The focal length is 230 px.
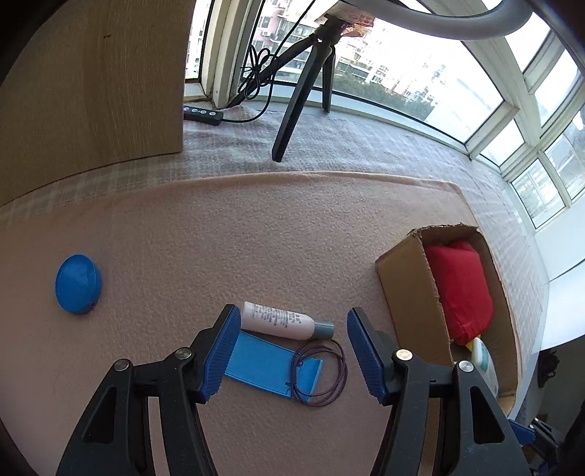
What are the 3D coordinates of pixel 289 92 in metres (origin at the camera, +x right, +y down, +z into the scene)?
(-0.007, -0.269, 0.318)

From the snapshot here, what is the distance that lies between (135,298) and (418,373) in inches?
7.16

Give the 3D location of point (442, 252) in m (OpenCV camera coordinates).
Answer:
(0.153, 0.003, 0.195)

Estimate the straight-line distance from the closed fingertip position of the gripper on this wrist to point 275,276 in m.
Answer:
0.056

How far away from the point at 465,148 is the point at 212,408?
0.997 m

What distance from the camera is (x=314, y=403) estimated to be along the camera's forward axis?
14.4 cm

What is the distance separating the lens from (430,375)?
0.202 ft

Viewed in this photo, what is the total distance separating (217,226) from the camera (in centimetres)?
18.7

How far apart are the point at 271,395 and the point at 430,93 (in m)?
0.682

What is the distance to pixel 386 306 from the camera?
20.2cm

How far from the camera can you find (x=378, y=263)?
212mm

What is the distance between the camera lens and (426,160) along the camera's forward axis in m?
0.408

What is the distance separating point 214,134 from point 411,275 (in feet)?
0.860

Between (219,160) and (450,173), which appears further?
(450,173)

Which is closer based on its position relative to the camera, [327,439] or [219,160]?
[327,439]

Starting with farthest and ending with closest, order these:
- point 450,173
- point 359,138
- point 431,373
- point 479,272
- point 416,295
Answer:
point 450,173, point 359,138, point 479,272, point 416,295, point 431,373

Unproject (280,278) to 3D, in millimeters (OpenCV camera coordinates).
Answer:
(-11, 24, 183)

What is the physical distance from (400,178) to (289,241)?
9.05 inches

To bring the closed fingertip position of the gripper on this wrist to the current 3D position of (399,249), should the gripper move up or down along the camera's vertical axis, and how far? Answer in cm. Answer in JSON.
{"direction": "up", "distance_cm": 3.5}

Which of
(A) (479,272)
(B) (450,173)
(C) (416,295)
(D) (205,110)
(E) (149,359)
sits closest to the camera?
(E) (149,359)

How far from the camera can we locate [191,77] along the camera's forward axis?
0.245 meters

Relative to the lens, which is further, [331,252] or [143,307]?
[331,252]

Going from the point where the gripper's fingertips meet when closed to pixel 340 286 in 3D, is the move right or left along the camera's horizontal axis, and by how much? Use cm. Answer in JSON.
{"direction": "right", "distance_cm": 4.2}

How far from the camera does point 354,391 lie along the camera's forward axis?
0.156 m

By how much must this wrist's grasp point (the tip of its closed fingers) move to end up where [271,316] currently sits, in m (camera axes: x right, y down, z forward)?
(-0.015, 0.011, 0.018)

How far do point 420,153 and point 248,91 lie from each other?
1.265 feet

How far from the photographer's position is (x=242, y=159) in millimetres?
230
